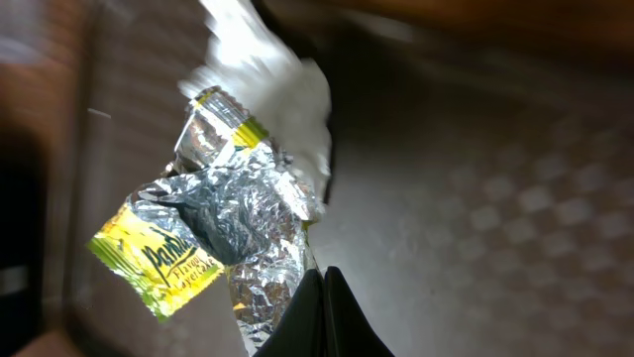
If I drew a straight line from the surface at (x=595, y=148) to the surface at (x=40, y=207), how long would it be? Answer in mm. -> around 382 mm
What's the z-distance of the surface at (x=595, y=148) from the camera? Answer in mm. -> around 151 mm
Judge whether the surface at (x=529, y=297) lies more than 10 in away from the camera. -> no
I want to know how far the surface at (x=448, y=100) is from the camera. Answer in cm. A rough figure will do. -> around 17 cm
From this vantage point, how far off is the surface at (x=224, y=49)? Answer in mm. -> around 189 mm
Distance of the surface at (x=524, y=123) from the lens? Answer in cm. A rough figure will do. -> around 16 cm
